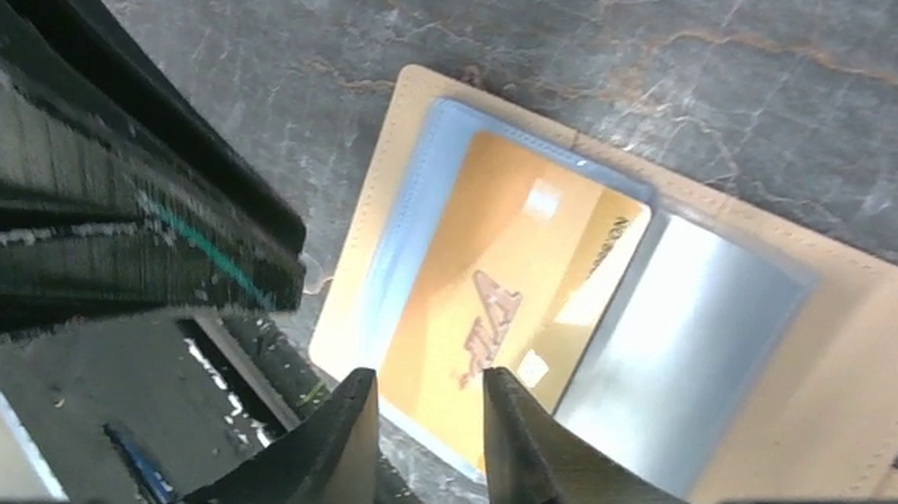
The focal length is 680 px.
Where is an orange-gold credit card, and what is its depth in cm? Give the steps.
Pixel: (539, 230)
Endpoints: (437, 438), (566, 168)
Size in the image = √((566 - 437)² + (438 - 168)²) = 299 px
Physical size ≈ 8.5 cm
Depth = focal length · physical size / size in the image = 680 · 8.5 / 299 = 19.3 cm
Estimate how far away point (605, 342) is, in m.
0.180
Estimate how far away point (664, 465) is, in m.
0.177
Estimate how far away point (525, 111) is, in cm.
18.9
